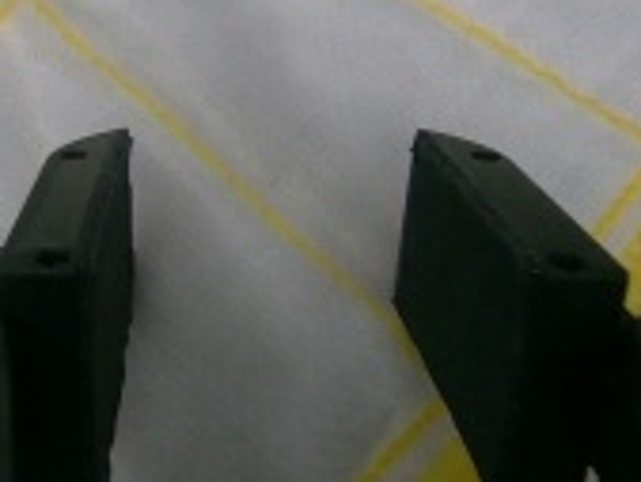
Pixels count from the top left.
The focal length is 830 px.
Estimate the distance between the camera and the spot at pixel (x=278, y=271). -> About 11.3 cm.
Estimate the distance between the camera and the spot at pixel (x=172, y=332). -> About 10.8 cm.
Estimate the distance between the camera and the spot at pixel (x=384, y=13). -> About 13.3 cm.
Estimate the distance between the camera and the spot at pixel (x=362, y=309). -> About 11.2 cm.
